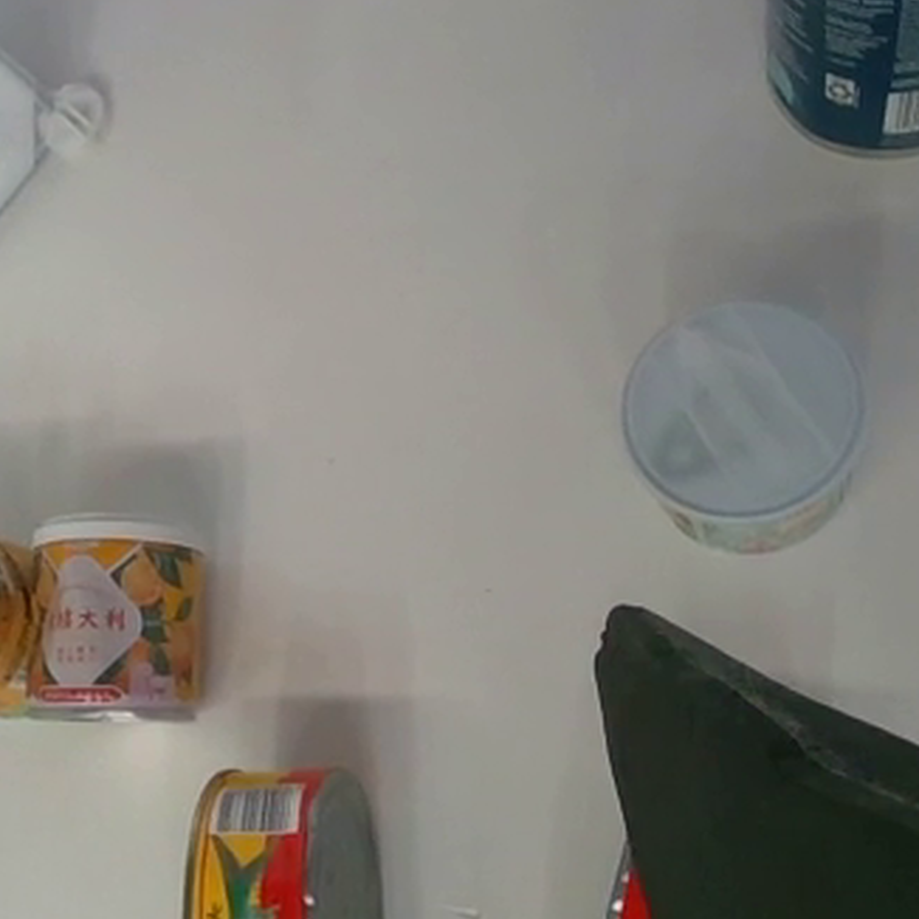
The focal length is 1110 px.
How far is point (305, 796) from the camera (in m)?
0.358
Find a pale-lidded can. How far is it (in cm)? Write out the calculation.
Location: (116, 579)
Opposite edges: (114, 715), (122, 518)
Size in pixels = √((122 − 114)² + (715 − 518)²) = 197 px
Physical size ≈ 7.1 cm
Distance = focal length × physical size / size in pixels = 1110 × 7.1 / 197 = 40.0 cm
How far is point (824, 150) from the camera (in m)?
0.392
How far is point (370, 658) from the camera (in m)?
0.419
